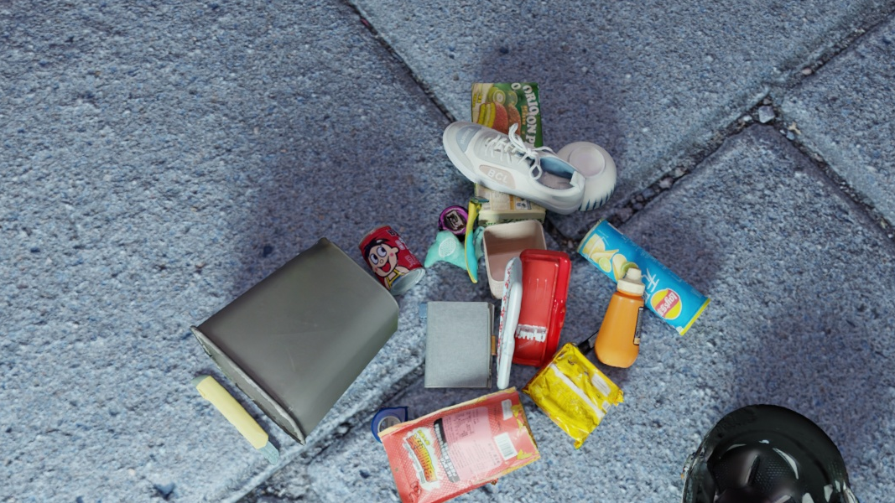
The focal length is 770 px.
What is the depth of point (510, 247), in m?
1.127
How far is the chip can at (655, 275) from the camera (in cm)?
119.9
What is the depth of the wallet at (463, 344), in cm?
115.9
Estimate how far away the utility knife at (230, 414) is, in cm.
111.4
